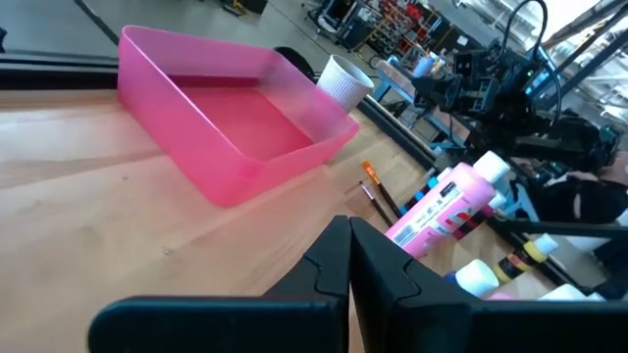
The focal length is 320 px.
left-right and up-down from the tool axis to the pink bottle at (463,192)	14.1cm to the right / 6.8cm down
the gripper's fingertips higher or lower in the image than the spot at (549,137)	lower
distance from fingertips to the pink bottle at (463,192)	25.8cm
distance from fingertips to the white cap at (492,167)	27.2cm
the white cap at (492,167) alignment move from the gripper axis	16.8cm to the right / 4.2cm down
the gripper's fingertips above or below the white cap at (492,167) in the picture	below
